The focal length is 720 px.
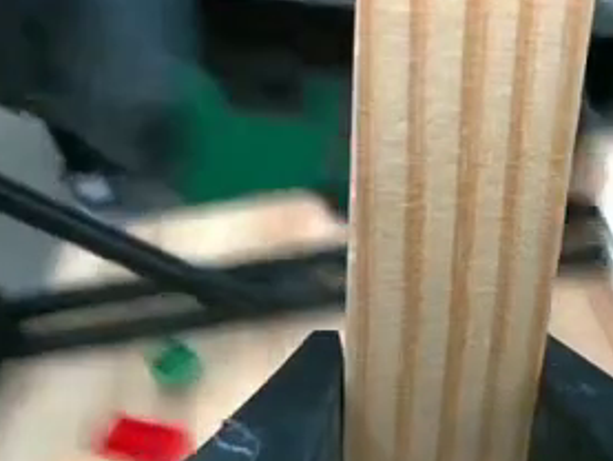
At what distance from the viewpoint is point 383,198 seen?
8.0cm

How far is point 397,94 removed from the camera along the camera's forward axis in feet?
0.25

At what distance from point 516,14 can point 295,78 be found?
0.10 m

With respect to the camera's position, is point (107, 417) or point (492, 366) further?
point (107, 417)

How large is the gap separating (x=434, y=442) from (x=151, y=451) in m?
0.47

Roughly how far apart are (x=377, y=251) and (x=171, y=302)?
1.972 ft

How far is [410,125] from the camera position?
7.7 cm

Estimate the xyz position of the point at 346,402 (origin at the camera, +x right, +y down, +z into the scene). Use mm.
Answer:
(5, 22, 90)

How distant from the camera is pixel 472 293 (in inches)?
3.27

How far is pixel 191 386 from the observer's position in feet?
1.97

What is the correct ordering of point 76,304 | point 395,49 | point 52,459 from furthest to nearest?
point 76,304, point 52,459, point 395,49

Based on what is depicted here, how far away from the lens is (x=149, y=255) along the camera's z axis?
1.973ft

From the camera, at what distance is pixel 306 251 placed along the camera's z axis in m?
0.67

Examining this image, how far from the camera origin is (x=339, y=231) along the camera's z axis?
710 mm

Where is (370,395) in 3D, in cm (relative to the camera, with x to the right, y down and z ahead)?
(0.8, 2.1, 8.9)

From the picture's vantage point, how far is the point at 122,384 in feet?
2.03

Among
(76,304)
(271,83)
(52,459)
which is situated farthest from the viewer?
(76,304)

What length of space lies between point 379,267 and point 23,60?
3.23 inches

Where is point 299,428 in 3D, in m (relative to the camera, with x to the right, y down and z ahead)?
(-0.001, 0.020, 0.073)

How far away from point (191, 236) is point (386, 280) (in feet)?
2.28

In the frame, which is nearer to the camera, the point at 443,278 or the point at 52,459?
the point at 443,278

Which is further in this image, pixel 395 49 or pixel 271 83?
pixel 271 83
